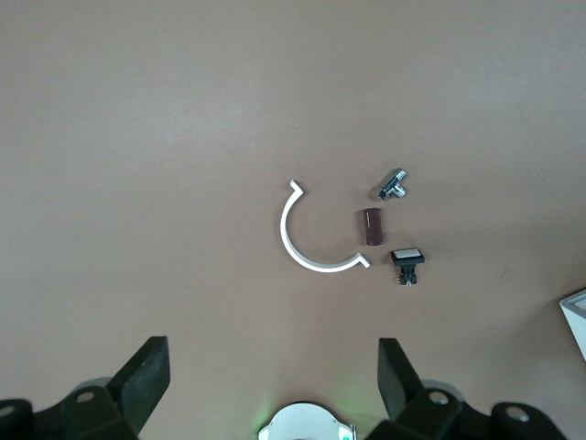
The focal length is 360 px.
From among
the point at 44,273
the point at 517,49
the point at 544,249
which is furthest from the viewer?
the point at 44,273

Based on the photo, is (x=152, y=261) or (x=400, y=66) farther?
(x=152, y=261)

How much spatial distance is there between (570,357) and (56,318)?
0.99m

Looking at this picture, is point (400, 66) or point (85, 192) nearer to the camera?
point (400, 66)

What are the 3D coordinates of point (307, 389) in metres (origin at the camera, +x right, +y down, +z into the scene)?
(0.022, 0.328, 0.703)

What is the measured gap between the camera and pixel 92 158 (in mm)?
629

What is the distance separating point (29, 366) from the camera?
2.389 ft

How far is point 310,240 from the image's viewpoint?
2.095 ft

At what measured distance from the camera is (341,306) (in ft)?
2.17

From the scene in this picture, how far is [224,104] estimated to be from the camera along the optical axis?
0.60 meters

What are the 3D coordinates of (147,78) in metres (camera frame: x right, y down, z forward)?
(-0.250, -0.246, 0.595)

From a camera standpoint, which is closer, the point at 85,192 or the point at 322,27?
the point at 322,27

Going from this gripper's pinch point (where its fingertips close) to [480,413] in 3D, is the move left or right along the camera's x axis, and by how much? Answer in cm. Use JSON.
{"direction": "right", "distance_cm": 6.6}

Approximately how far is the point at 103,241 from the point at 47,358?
293mm

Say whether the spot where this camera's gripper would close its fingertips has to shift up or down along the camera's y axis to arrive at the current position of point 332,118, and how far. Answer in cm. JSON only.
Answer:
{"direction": "up", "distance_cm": 23.8}

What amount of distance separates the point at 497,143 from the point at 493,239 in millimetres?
165

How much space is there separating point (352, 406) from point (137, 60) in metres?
0.75

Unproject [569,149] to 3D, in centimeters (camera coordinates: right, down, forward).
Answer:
(45.3, -12.2, 58.1)

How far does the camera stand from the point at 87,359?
0.72 meters

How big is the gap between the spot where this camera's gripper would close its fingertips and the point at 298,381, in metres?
0.59

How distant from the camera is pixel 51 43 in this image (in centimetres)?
59.2

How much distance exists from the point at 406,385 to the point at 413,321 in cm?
58.9

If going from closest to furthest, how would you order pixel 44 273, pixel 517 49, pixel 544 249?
pixel 517 49
pixel 544 249
pixel 44 273

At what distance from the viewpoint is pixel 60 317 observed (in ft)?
2.30

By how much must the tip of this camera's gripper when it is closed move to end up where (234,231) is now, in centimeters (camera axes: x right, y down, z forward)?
(-10.0, -4.9, 47.9)

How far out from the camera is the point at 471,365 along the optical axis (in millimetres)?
672

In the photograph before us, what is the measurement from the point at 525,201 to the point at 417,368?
1.186 ft
